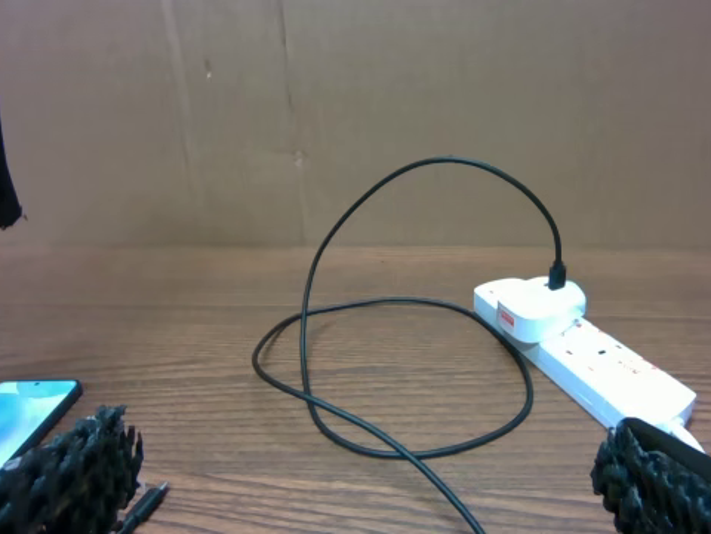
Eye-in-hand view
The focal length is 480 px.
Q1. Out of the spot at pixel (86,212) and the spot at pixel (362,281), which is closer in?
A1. The spot at pixel (362,281)

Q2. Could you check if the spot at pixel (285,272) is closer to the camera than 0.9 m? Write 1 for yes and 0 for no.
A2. 1

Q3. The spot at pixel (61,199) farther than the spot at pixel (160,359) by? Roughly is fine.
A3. 0.24 m

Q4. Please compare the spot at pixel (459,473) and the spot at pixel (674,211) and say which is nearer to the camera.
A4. The spot at pixel (459,473)

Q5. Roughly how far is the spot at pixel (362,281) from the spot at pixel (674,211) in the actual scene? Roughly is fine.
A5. 0.39 m

